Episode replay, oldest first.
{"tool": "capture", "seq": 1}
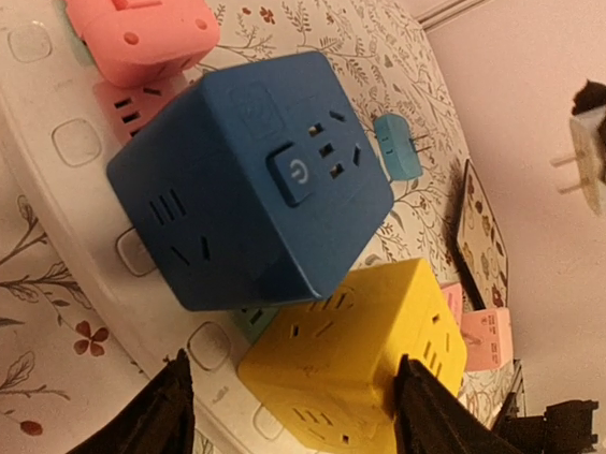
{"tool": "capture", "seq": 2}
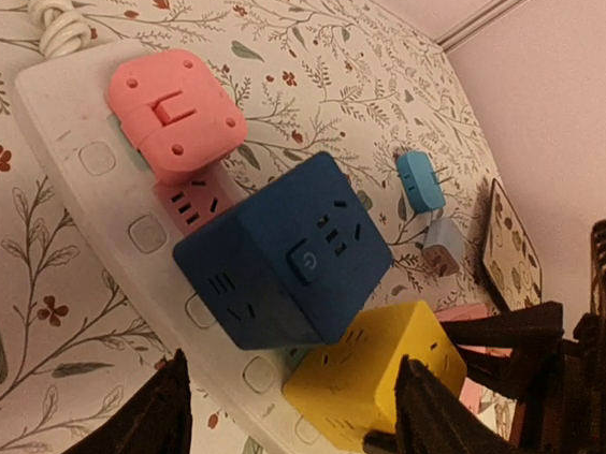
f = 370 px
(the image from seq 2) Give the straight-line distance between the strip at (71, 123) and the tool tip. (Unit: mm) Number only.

140

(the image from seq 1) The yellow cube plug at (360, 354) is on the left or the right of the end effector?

right

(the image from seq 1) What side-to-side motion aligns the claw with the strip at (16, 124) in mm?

left: 85

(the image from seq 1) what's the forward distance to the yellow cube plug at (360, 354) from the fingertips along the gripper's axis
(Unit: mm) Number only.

6

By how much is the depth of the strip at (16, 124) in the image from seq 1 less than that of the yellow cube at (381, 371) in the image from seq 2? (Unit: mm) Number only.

39

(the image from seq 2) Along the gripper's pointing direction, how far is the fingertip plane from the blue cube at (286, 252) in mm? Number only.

37

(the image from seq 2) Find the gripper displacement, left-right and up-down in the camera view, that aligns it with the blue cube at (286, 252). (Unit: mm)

left: 2, up: 18

